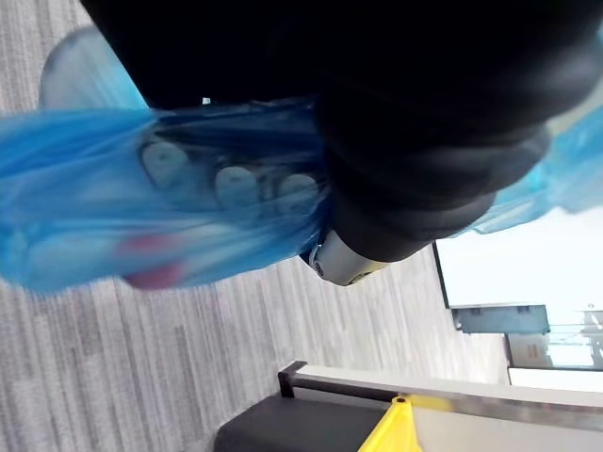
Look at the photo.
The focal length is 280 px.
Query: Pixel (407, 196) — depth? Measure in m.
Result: about 0.067 meters
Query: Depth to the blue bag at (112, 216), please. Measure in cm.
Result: about 8.8 centimeters
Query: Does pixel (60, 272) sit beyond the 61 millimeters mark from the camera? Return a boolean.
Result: true
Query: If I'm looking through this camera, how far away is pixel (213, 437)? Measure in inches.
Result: about 28.7 inches
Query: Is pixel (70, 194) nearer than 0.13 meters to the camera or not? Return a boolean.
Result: true
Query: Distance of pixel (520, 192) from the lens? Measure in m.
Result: about 0.154 meters
